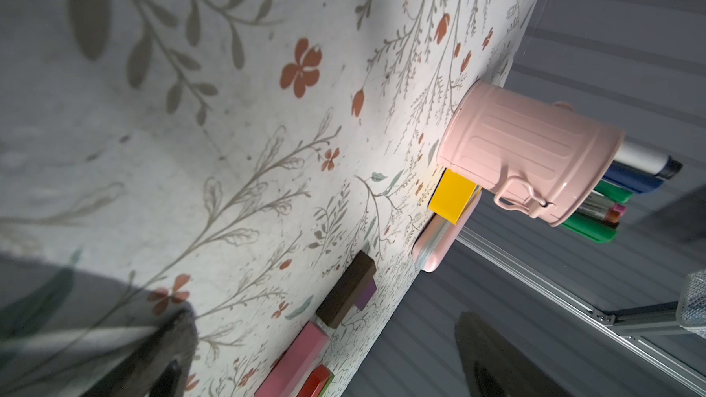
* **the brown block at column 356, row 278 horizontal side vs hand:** right
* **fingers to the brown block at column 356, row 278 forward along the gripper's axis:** 0.094 metres
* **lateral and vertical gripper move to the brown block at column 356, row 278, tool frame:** right by 0.023 metres / down by 0.080 metres
